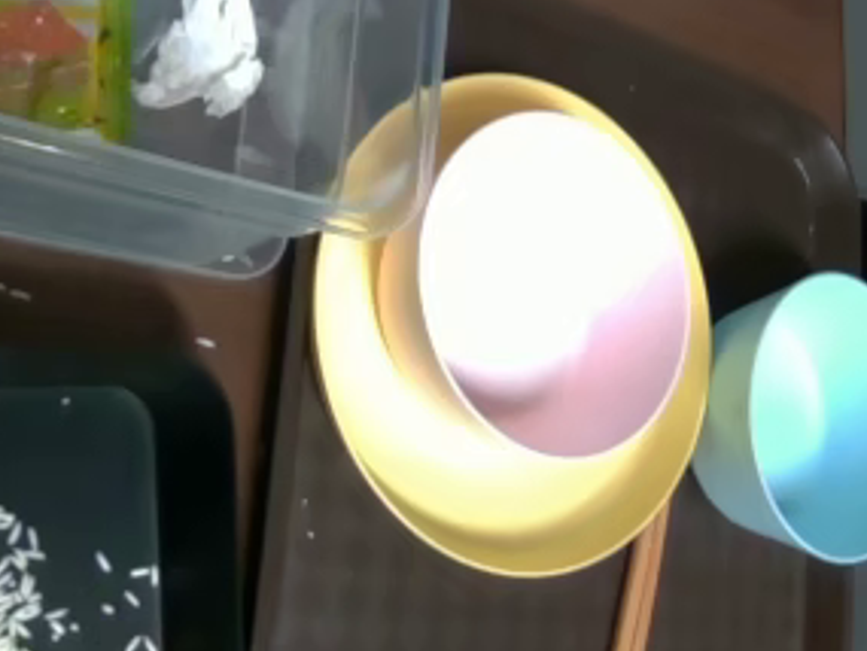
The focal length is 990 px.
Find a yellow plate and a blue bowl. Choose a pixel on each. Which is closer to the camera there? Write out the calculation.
Yellow plate: pixel (524, 515), depth: about 37.5 cm
Blue bowl: pixel (810, 460), depth: about 44.6 cm
Depths: 37.5 < 44.6
Closer to the camera: yellow plate
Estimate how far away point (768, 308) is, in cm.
39.3
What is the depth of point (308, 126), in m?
0.32
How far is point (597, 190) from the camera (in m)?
0.40
